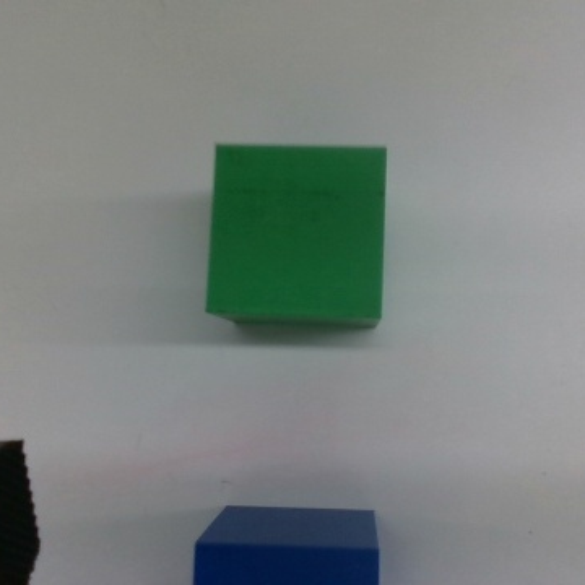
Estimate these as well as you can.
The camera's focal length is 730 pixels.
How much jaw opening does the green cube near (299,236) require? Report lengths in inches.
Around 1.9 in, I'd say.

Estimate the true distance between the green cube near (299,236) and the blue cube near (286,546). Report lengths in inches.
About 3.3 in apart.

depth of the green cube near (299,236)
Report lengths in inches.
It's about 7.9 in away.

